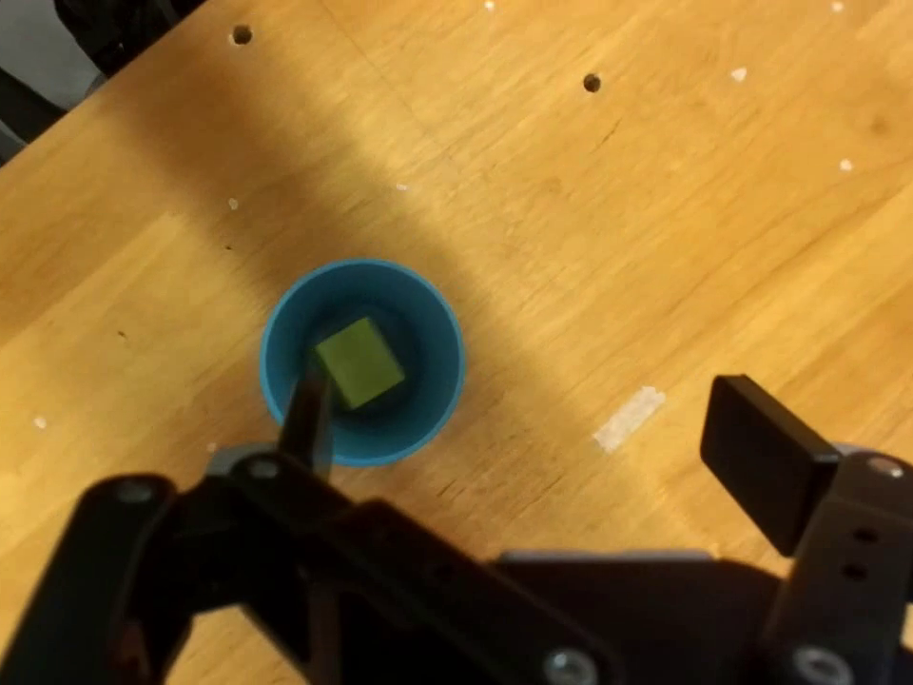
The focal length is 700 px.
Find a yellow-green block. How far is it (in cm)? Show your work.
Position in the image: (356, 355)
Opposite edges: (340, 330), (378, 395)
Size in pixels = sqrt((378 - 340)^2 + (395 - 330)^2) = 75 px
True size ≈ 3.1 cm
Distance from the camera = focal length * true size / size in pixels = 700 * 3.1 / 75 = 28.9 cm
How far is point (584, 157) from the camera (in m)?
0.35
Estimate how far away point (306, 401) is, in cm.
13.7
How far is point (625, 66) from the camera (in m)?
0.35
